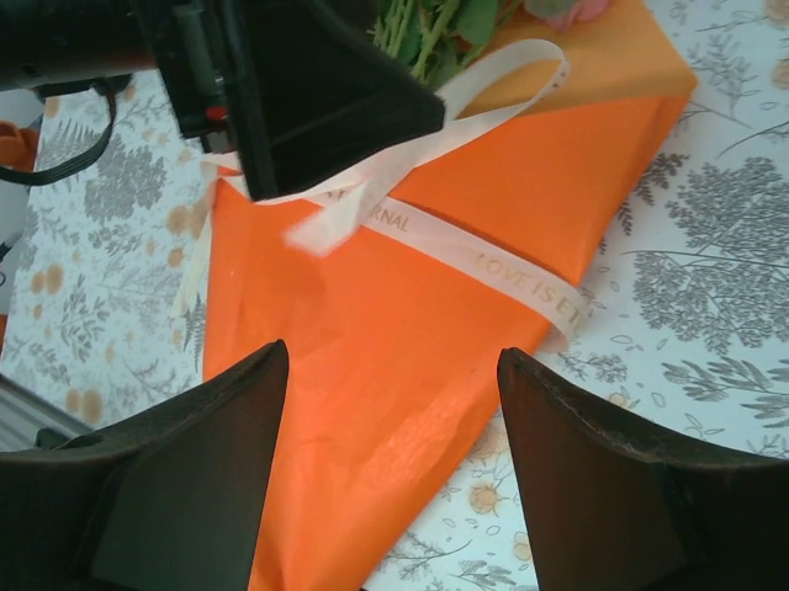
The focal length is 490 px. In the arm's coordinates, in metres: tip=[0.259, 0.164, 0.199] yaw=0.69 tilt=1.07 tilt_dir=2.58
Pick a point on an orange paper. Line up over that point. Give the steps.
Orange paper: at (396, 337)
Where the gripper would land: (540, 354)
Gap right in the image: about -0.084 m
Gap up in the image: about 0.010 m
Image right, in the arm's axes = (cos(yaw), sin(yaw)) = (cos(0.69), sin(0.69)) = (0.771, 0.637)
Image up, in the arm's axes = (-sin(yaw), cos(yaw)) = (-0.637, 0.771)
Move = gap right * image right + gap up * image up = -0.084 * (0.771, 0.637) + 0.010 * (-0.637, 0.771) = (-0.071, -0.046) m
Target = tip + move = (0.259, 0.164) + (-0.071, -0.046) = (0.188, 0.118) m
Length of the move = sqrt((-0.071)^2 + (-0.046)^2) = 0.085 m
Already lined up (within 0.02 m)? 0.085 >= 0.02, so no
